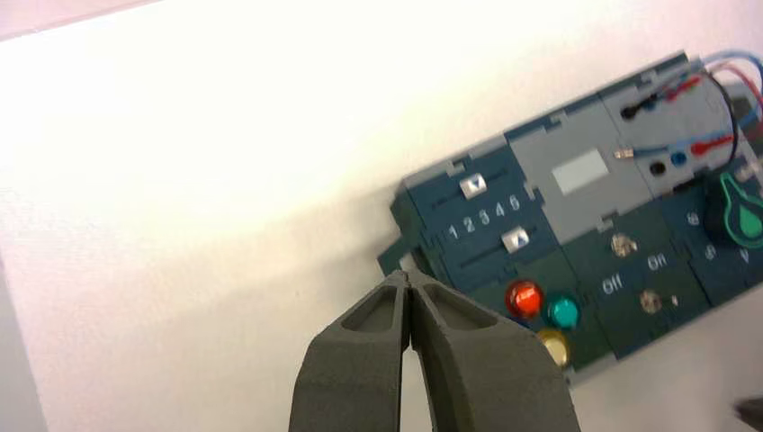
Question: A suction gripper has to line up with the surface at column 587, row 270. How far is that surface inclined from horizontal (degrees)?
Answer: Roughly 1 degree.

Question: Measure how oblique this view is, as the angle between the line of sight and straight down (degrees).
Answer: Roughly 8 degrees.

